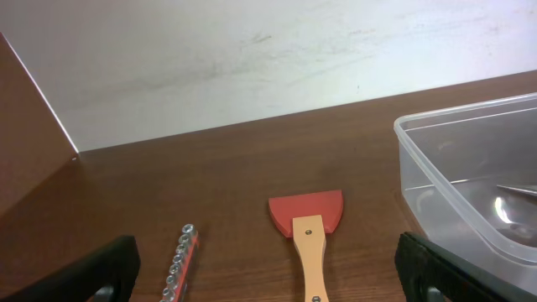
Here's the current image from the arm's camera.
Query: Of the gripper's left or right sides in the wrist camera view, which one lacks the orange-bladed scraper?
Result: left
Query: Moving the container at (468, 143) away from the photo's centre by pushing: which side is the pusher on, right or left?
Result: left
